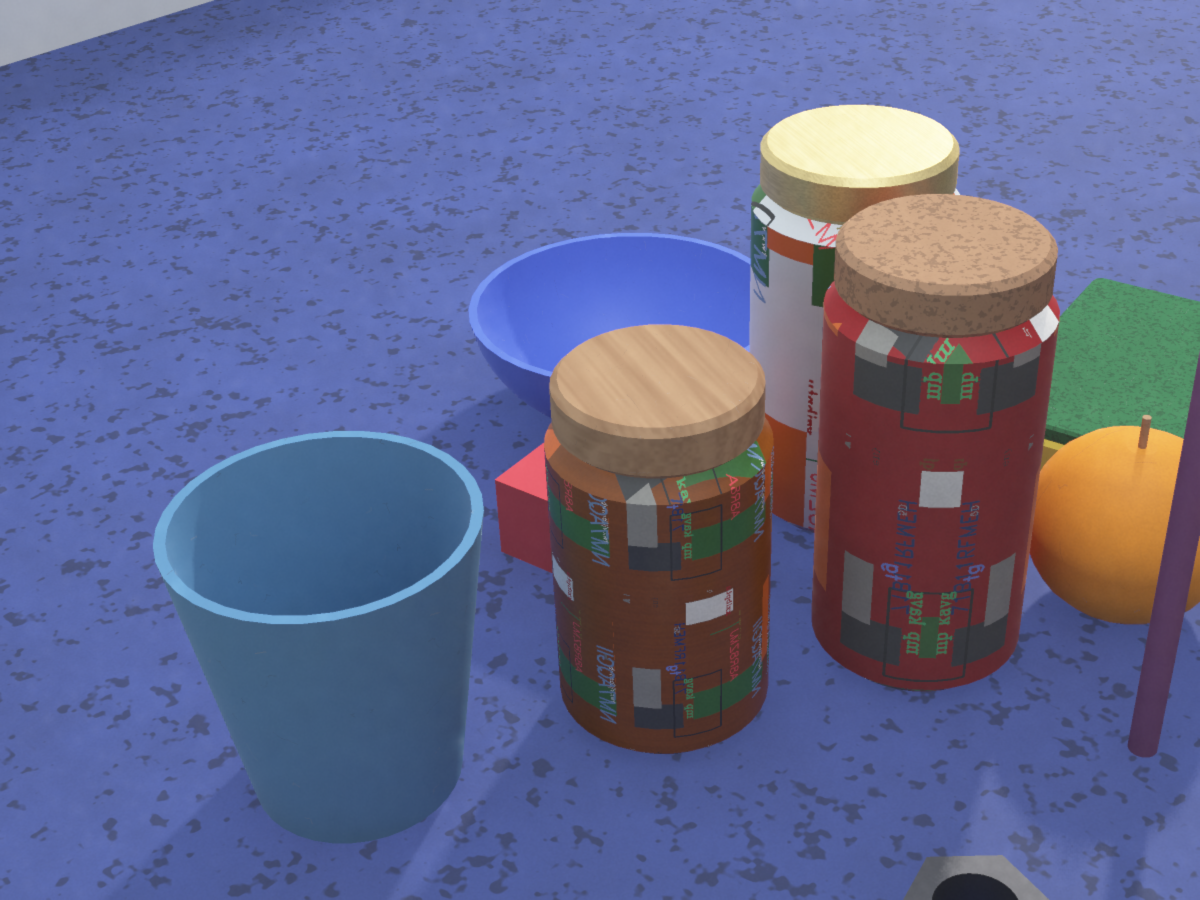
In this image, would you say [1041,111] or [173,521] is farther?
[1041,111]

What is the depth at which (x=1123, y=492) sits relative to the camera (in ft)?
1.566

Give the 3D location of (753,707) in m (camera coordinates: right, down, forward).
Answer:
(0.043, 0.072, 0.468)

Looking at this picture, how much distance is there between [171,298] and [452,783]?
0.327 meters

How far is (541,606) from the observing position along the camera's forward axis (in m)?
0.526

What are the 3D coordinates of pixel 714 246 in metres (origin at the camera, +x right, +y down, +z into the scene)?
(0.044, -0.078, 0.642)

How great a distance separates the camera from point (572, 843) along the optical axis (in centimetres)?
44.2

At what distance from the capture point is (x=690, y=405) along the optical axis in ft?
1.361

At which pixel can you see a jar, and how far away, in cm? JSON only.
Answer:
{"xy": [931, 437], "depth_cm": 43.1}

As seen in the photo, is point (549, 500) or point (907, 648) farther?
point (907, 648)

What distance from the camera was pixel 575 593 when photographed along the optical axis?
0.444 metres

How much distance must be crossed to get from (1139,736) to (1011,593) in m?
0.051

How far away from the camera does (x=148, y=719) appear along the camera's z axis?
1.604ft

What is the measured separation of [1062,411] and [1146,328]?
0.069m

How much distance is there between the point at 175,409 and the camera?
63.3 cm

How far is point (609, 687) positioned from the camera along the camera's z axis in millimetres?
453

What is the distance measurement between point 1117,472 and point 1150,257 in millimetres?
255

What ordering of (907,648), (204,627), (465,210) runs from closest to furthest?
(204,627)
(907,648)
(465,210)
